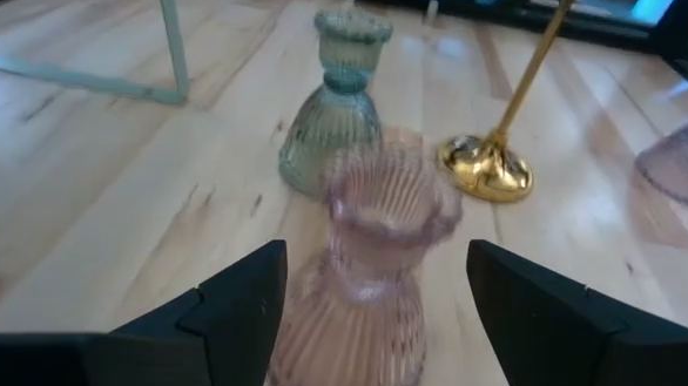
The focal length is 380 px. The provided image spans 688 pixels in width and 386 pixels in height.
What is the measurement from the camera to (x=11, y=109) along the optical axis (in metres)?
0.253

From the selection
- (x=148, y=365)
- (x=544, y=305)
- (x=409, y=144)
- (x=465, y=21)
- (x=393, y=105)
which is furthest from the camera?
(x=465, y=21)

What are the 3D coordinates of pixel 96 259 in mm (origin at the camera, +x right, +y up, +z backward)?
(-118, -32, -180)

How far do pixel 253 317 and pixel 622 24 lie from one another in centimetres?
64.8

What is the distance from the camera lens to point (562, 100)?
0.372 meters

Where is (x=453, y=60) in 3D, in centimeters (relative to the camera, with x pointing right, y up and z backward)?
(11.8, 14.3, -40.9)

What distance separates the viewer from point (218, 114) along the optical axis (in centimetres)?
27.9

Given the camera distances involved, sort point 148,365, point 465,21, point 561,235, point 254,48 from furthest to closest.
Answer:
point 465,21 > point 254,48 > point 561,235 > point 148,365

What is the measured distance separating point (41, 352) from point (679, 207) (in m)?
0.358

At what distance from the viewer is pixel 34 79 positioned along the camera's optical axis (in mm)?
282

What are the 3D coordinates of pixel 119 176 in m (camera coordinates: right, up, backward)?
(-0.131, 0.010, -0.221)

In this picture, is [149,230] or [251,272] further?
[149,230]

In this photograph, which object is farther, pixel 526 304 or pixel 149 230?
pixel 149 230

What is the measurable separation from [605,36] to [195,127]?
21.19 inches

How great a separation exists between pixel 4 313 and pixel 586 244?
299 mm

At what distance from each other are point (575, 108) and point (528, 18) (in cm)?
20.9

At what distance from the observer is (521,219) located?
0.238 m

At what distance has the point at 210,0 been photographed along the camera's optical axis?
1.467ft

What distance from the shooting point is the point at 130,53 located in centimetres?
32.9

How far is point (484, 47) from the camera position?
450 mm

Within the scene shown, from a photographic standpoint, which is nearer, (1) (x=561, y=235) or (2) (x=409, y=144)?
(1) (x=561, y=235)

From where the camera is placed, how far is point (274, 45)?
0.378 m

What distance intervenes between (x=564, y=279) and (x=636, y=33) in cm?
59.2
